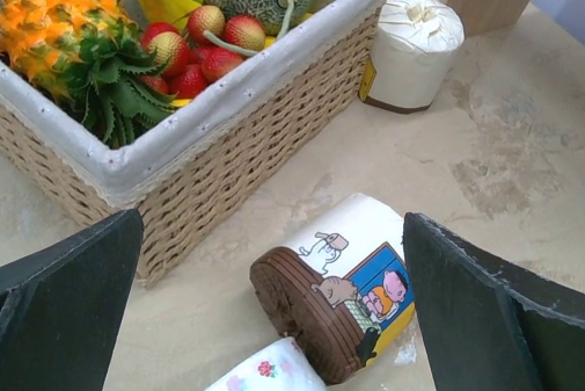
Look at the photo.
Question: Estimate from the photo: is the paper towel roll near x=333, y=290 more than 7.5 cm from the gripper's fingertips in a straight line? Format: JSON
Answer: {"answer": true}

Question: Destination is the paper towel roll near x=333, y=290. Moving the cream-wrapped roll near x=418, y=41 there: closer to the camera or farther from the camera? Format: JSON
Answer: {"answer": "closer"}

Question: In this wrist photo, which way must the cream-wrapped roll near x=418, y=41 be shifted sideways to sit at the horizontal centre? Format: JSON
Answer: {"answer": "left"}

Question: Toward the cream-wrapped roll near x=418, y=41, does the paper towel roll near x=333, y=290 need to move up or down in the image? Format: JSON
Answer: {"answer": "up"}

